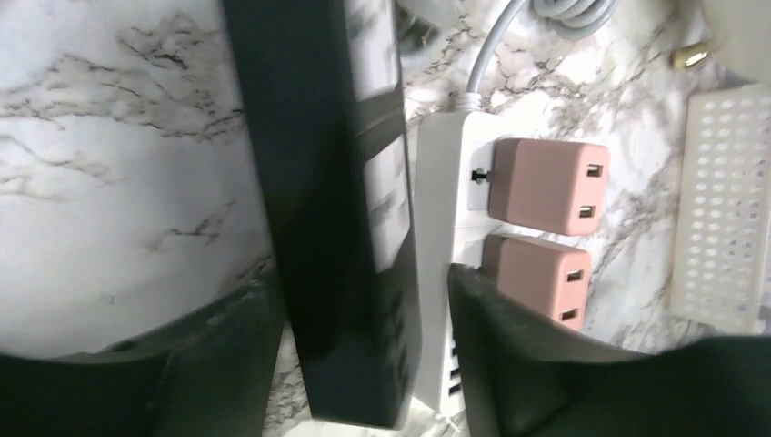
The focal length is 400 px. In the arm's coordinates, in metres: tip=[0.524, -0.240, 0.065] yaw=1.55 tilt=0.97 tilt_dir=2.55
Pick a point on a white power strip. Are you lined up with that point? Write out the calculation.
White power strip: at (458, 136)
Spot straight below the gripper: (370, 273)
Gap right in the image ≈ 0.053 m
Gap up in the image ≈ 0.055 m
Image right, in the arm's axes = (cos(yaw), sin(yaw)) = (cos(1.55), sin(1.55)) = (0.021, 1.000)
Image up, in the arm's axes = (-sin(yaw), cos(yaw)) = (-1.000, 0.021)
Move = gap right * image right + gap up * image up = 0.053 * (0.021, 1.000) + 0.055 * (-1.000, 0.021) = (-0.054, 0.054) m
New position = tip + move = (0.524, -0.240) + (-0.054, 0.054) = (0.470, -0.186) m
Distance to move = sqrt((-0.054)^2 + 0.054^2) = 0.076 m
Lined up (within 0.02 m)? 0.076 >= 0.02, so no
